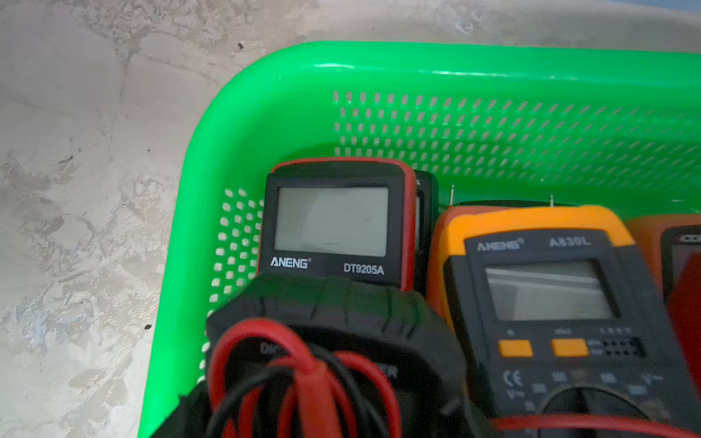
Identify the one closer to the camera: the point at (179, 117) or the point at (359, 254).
point at (359, 254)
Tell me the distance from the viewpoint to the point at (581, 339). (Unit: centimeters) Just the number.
10.9
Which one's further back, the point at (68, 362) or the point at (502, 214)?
point at (68, 362)
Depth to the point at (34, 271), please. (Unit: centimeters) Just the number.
22.5
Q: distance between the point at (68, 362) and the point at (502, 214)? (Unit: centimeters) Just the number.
32.0
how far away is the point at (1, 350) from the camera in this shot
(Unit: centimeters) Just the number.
21.4
